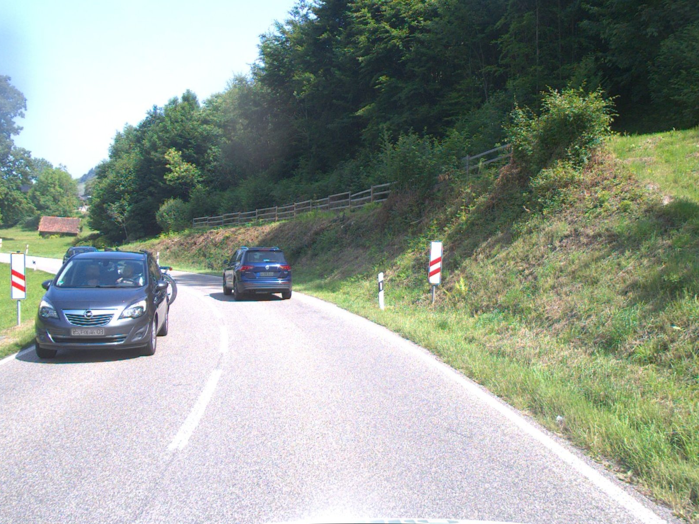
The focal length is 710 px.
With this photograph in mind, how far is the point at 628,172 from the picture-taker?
46.7 ft

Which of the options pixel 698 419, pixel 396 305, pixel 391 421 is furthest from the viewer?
pixel 396 305

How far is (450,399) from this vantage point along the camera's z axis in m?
7.65

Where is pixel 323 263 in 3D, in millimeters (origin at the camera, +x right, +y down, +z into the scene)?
(-1156, 42, 32050)

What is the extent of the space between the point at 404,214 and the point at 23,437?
21.8 meters

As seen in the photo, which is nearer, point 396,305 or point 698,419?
point 698,419

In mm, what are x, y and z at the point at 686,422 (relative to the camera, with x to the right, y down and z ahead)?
(2548, 1153, 5273)

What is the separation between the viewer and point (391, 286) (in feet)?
69.7

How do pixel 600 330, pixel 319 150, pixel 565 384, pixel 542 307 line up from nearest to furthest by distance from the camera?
pixel 565 384 < pixel 600 330 < pixel 542 307 < pixel 319 150

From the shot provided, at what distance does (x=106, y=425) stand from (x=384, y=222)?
22607mm

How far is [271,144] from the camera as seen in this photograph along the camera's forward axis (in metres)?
69.3

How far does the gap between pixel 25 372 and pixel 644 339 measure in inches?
311

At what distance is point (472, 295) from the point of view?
1456 centimetres

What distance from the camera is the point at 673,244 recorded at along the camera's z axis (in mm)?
9375

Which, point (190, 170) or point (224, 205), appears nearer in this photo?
point (224, 205)

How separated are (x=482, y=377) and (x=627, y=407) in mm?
2932

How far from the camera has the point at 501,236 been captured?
54.9 ft

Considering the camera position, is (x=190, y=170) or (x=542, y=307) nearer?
(x=542, y=307)

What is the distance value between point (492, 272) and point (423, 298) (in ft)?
11.9

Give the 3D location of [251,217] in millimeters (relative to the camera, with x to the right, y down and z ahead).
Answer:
(-6942, -3048, 50361)

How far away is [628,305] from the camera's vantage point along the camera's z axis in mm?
8615

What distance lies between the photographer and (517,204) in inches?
708

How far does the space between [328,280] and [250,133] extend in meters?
38.0
